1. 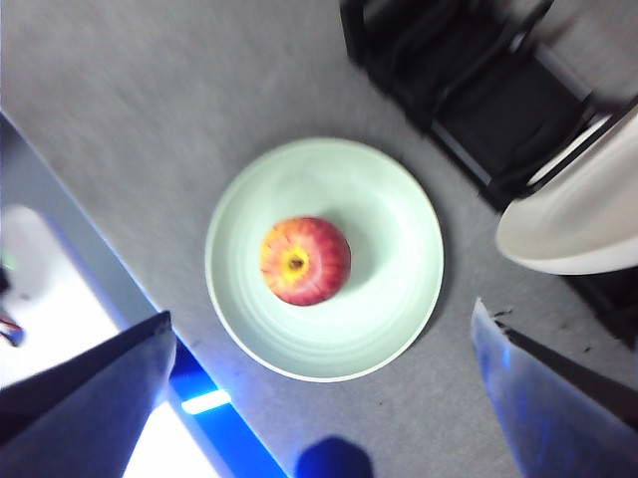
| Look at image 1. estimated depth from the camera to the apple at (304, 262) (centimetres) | 33.3 |
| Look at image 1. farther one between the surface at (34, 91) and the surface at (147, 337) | surface at (34, 91) |
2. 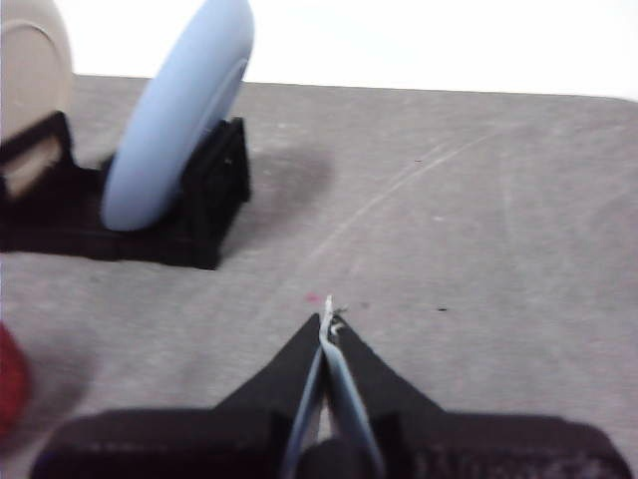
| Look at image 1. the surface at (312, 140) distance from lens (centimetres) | 38.7 |
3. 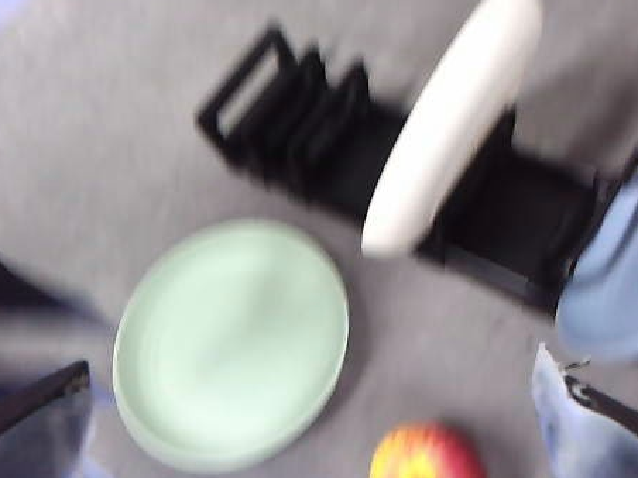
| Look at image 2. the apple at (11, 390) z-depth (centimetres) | 22.3 |
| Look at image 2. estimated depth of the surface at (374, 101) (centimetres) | 66.7 |
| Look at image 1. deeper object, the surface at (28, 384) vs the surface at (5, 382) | surface at (5, 382) |
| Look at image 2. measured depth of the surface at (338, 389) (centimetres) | 10.1 |
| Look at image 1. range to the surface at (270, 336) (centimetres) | 38.4 |
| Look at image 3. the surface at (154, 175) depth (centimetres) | 63.2 |
